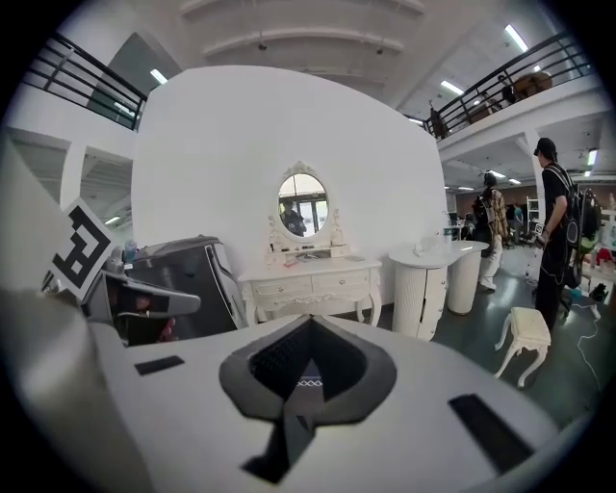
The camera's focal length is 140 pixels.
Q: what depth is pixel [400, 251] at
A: Approximately 116.8 centimetres.
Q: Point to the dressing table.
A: [308, 284]
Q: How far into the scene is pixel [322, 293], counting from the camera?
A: The depth is 95.5 centimetres.
